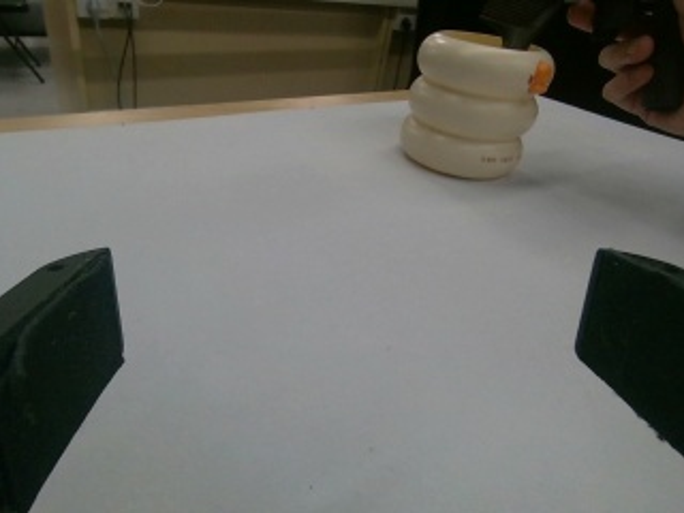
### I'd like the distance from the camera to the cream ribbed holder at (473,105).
About 13.6 inches

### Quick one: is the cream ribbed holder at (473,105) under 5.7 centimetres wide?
Nope

